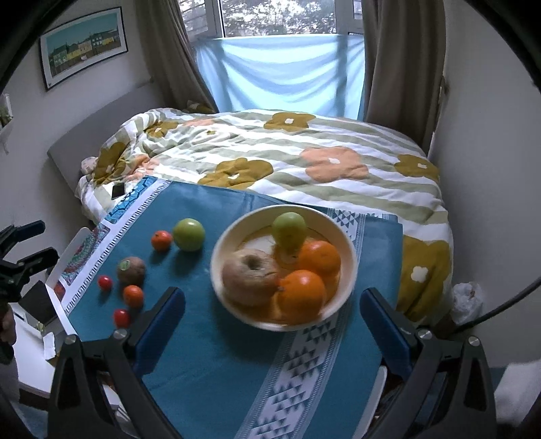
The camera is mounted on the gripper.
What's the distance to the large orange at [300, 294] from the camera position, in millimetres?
207 millimetres
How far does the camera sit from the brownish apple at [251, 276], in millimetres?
222 millimetres
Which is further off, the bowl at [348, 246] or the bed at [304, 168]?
The bed
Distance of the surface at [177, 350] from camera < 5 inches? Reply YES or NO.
NO
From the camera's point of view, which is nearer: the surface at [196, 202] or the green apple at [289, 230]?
The green apple at [289, 230]
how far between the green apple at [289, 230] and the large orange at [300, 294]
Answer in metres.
0.104 metres
